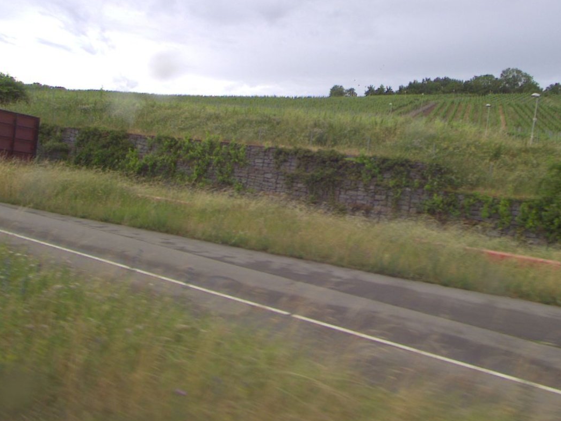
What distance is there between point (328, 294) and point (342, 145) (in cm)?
1635

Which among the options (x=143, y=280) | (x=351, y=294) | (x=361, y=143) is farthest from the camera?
(x=361, y=143)

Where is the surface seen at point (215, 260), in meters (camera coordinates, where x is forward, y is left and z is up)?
(10.81, 1.28, -0.96)

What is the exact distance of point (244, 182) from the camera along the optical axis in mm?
23837

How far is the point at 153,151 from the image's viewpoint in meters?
27.1

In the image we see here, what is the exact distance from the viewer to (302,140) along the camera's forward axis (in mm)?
25475

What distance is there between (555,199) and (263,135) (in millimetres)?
14102

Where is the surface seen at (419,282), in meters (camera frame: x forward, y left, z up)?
(11.17, -2.98, -1.47)

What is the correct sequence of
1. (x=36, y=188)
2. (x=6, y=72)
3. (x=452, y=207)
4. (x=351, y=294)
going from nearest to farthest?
(x=351, y=294) < (x=36, y=188) < (x=452, y=207) < (x=6, y=72)

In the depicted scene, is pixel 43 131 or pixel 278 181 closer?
pixel 278 181

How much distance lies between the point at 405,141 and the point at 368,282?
13275mm

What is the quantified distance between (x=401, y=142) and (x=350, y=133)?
8.51 feet

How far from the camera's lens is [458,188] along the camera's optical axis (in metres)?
19.6

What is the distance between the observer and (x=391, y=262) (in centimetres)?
1159

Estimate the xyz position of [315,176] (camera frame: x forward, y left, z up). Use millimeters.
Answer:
(21936, -1467, 1384)

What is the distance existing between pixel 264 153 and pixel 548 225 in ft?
39.9

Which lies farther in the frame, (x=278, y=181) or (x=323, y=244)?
(x=278, y=181)

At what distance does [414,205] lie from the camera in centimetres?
1976

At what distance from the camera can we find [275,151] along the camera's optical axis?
23.4 meters

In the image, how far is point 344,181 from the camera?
21.5 m

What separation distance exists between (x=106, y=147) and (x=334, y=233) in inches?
701

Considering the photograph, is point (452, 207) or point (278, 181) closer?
point (452, 207)

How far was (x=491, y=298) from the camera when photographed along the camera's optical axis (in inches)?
404
